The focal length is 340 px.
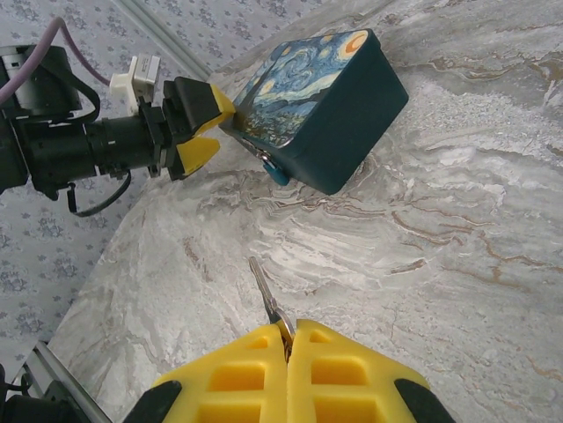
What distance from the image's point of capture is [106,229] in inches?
29.65

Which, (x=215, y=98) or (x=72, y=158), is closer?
(x=72, y=158)

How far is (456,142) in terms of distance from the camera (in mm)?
259

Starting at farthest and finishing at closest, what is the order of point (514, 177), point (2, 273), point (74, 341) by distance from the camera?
point (2, 273) → point (74, 341) → point (514, 177)

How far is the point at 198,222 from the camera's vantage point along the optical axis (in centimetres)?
47.4

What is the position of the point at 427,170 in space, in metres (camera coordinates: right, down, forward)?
(0.111, -0.032, 0.263)

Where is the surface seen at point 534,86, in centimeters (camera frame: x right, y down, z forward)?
(17.8, -8.8, 24.0)

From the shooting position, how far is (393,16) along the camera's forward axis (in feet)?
1.397

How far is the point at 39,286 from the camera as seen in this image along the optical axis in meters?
0.665

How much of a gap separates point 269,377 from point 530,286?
17.4cm

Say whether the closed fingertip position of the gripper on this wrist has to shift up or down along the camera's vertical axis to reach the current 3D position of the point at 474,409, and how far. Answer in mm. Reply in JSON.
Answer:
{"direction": "down", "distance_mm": 61}

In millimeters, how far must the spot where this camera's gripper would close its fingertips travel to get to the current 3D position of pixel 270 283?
221

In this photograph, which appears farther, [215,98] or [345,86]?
[215,98]

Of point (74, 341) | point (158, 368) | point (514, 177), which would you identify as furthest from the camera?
point (74, 341)

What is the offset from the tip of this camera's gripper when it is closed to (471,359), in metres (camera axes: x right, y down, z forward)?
(0.098, 0.042, 0.085)

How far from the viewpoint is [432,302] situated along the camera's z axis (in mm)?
207

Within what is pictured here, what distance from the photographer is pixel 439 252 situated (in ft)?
0.727

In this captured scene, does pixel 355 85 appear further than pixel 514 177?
Yes

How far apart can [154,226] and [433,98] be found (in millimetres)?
462

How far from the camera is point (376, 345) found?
0.710 feet

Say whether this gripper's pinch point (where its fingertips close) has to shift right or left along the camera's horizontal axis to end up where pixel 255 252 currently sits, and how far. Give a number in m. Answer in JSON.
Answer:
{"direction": "left", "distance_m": 0.029}

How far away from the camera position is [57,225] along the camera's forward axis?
69.1 cm

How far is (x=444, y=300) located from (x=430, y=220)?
0.058 metres

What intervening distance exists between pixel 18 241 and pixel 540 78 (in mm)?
810

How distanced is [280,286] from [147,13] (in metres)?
0.817

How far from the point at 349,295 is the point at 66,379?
0.459 metres

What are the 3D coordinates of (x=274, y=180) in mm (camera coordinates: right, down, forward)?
(-9, -35, 379)
